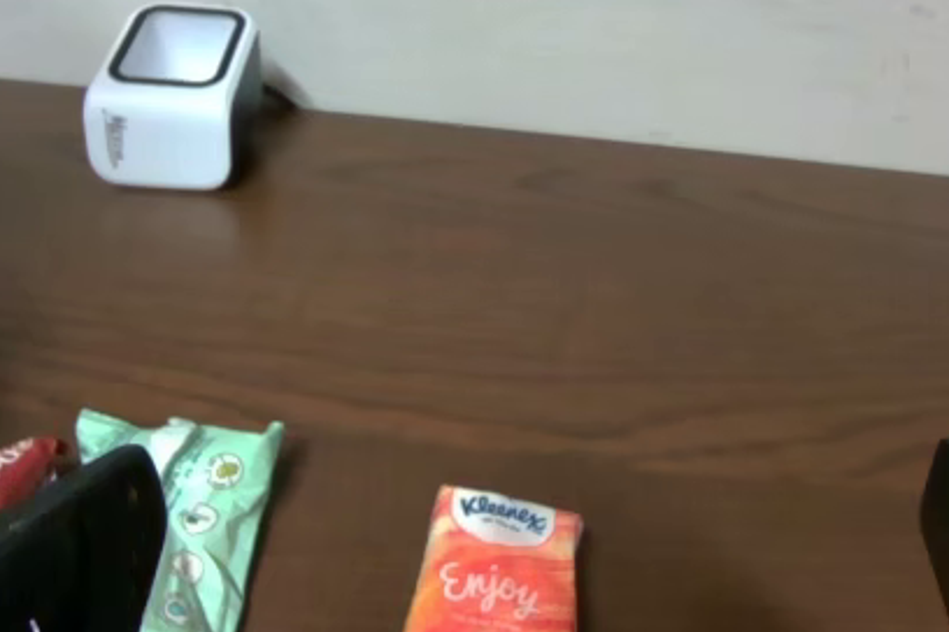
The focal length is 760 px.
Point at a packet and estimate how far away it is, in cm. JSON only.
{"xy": [494, 614], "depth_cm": 21.5}
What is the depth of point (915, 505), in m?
0.31
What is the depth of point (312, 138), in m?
0.56
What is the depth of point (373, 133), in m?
0.58
